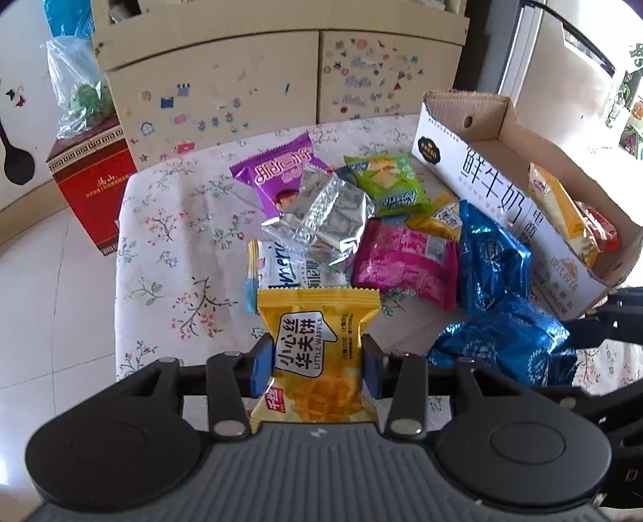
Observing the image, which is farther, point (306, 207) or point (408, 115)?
point (408, 115)

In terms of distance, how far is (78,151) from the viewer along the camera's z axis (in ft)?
1.295

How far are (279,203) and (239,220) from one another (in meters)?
0.047

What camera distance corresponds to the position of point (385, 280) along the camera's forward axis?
0.214 metres

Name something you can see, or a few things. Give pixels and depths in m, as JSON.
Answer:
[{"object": "yellow waffle packet", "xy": [318, 345], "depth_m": 0.135}, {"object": "stickered cabinet", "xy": [281, 80], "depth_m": 0.331}, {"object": "floral tablecloth", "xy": [169, 257], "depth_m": 0.244}, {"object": "red carton", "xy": [93, 185], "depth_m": 0.459}]

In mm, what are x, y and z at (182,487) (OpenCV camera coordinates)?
(-25, 40, 40)

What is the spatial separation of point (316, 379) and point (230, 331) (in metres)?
0.096

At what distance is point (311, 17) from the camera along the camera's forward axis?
270mm

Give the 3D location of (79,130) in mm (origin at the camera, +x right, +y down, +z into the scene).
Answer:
(-467, -272, 399)

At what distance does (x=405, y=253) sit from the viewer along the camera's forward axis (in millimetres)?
218

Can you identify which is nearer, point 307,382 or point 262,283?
point 307,382

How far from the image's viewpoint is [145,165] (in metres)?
0.339

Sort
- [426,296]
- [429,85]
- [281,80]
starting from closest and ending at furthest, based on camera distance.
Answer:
[426,296] < [281,80] < [429,85]

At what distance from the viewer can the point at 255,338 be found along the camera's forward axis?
7.98 inches

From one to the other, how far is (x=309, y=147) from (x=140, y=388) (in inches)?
10.29

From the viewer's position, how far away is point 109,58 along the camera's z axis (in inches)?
8.13

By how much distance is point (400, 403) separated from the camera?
0.225 feet

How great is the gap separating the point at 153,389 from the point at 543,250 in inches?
11.53
